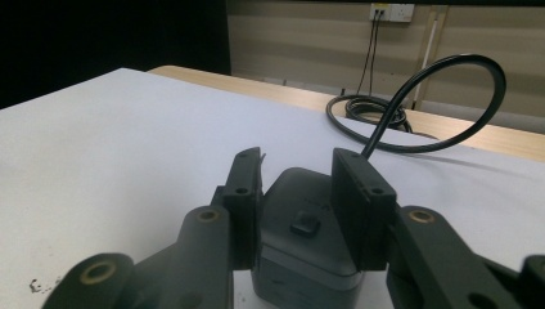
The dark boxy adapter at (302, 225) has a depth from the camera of 5.2 in.
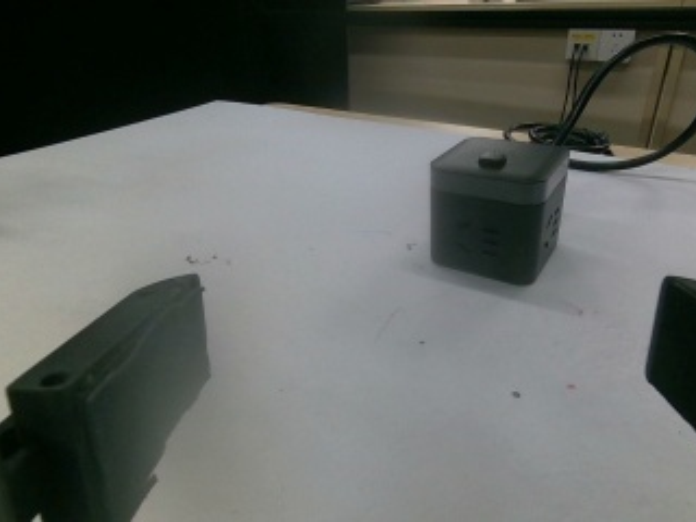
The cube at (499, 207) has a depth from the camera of 8.7 in.
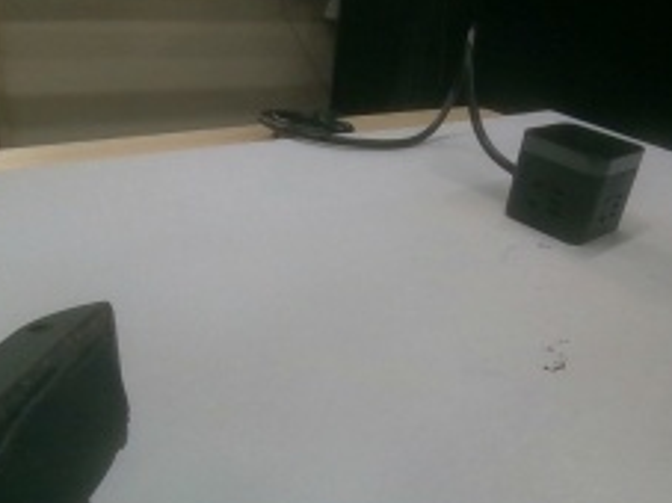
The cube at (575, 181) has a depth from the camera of 15.0 in.
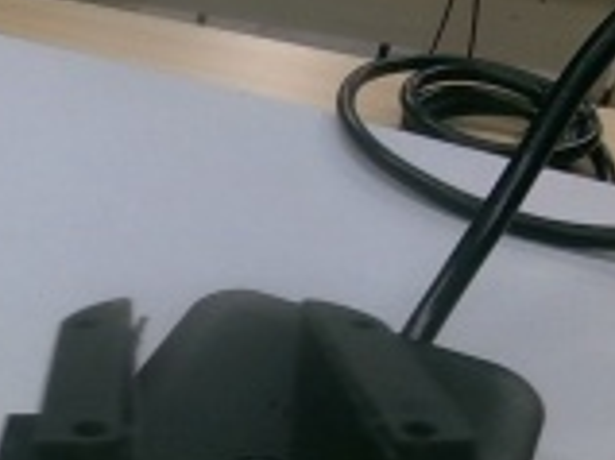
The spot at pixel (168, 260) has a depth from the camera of 9.9 in.
